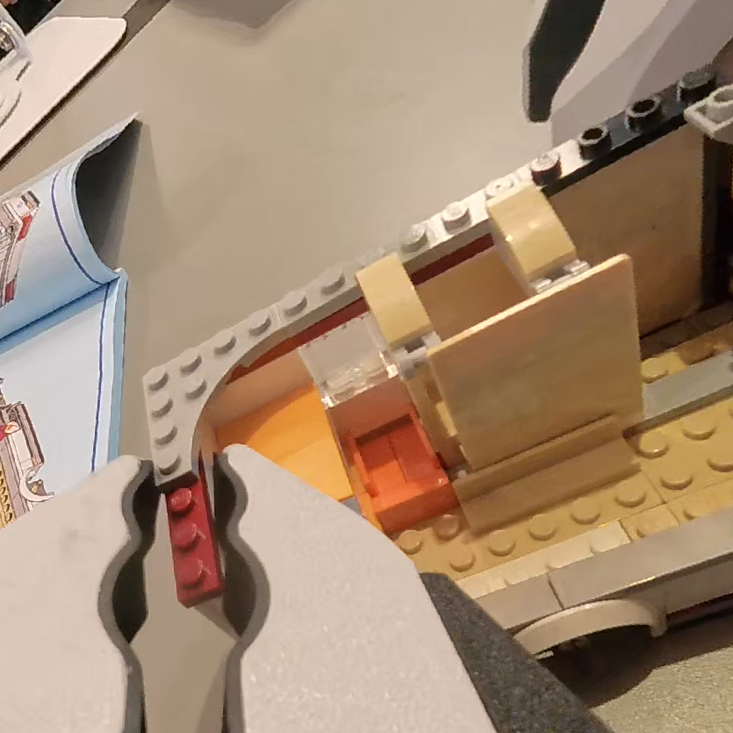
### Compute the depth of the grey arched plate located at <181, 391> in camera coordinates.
5.6 inches

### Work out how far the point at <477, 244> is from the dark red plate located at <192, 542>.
3.0 inches

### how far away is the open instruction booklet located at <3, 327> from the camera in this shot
11.4 inches

